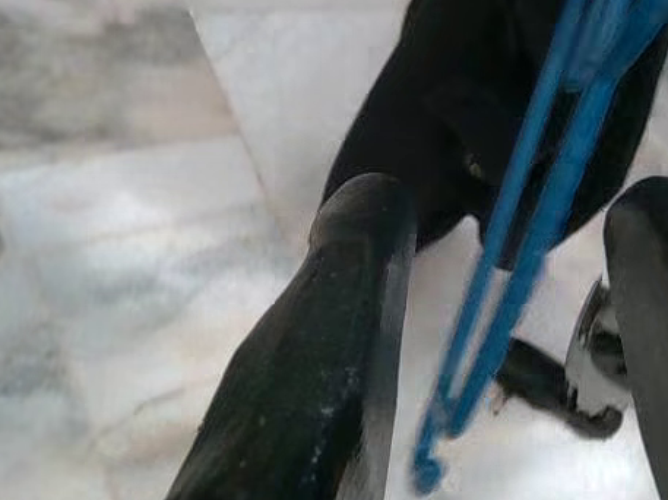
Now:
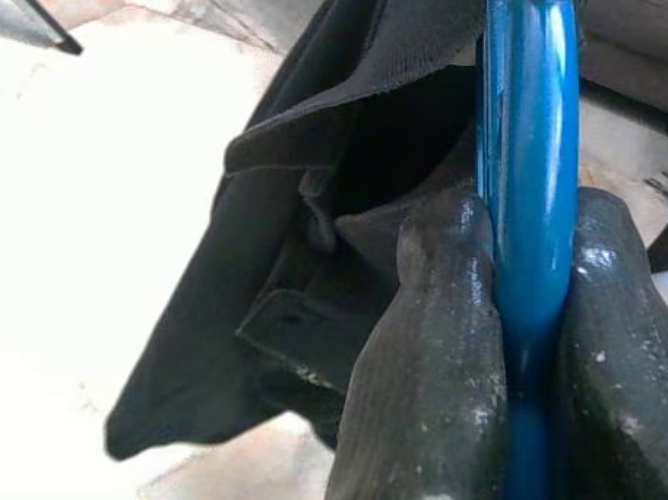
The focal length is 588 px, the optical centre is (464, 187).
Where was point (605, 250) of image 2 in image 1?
on the gripper
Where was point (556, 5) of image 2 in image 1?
moved
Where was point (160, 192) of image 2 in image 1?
[348, 48]
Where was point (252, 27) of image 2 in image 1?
out of view
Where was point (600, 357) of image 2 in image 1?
on the gripper
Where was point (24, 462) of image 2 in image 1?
[230, 279]
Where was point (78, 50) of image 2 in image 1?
out of view
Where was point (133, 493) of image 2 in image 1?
hidden
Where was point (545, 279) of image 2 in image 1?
moved
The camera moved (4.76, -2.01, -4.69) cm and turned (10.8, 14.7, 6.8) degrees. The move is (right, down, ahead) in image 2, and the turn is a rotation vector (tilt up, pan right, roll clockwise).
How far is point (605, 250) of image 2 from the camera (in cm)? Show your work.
Match in image 1: it moves with the camera, so can't triangulate
Depth by eye ~ 7.2 cm
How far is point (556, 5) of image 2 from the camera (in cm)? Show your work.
Match in image 1: it moved, so can't triangulate
Depth by eye ~ 6.8 cm
